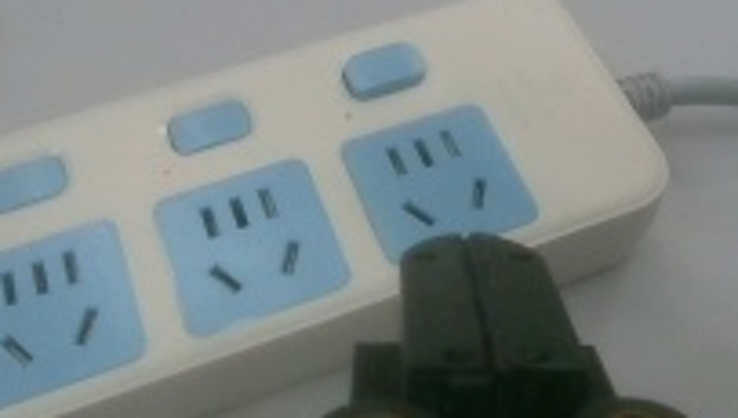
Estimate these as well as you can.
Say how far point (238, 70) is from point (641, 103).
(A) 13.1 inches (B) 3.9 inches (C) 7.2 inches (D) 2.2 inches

B

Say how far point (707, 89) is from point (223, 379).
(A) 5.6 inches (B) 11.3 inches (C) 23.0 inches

A

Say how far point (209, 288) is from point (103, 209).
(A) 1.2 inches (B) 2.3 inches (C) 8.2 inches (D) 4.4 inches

A

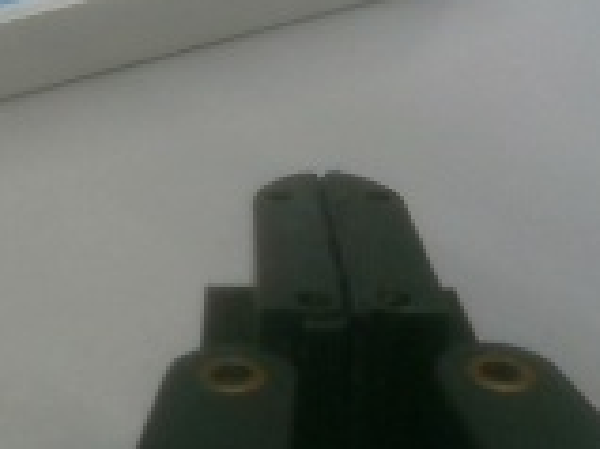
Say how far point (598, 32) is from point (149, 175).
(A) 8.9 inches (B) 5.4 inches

B

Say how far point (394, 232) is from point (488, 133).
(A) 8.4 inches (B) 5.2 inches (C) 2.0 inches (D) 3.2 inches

B

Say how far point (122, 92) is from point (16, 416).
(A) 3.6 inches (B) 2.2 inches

A

